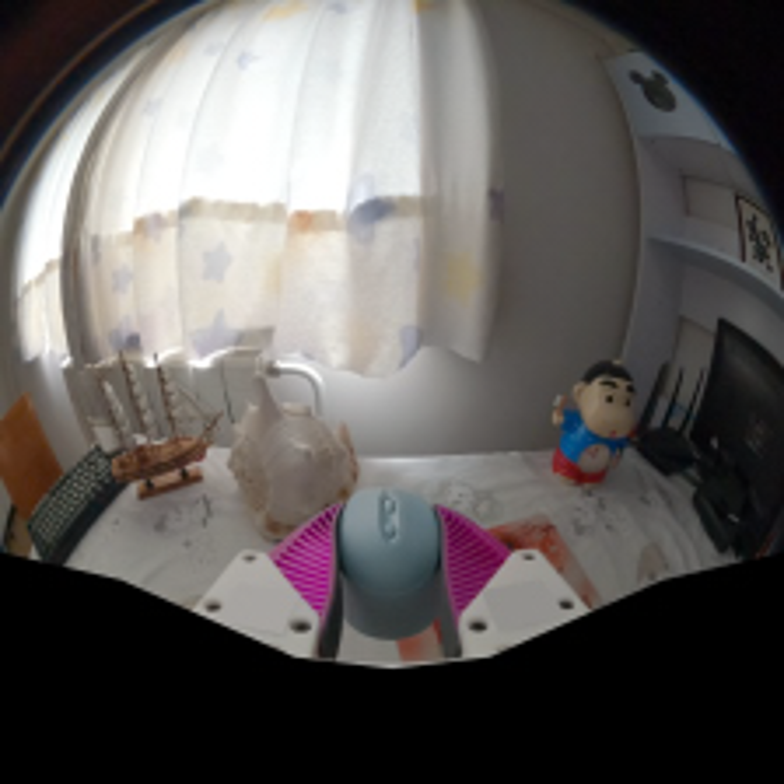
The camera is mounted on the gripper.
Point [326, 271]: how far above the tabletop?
28.7 centimetres
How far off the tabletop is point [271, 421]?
13.2 centimetres
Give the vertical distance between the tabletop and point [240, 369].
8.9 centimetres
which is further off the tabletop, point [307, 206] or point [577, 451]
Point [307, 206]
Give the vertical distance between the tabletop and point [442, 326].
17.9 centimetres
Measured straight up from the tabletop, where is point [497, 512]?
0.0 centimetres
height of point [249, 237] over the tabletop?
36.0 centimetres
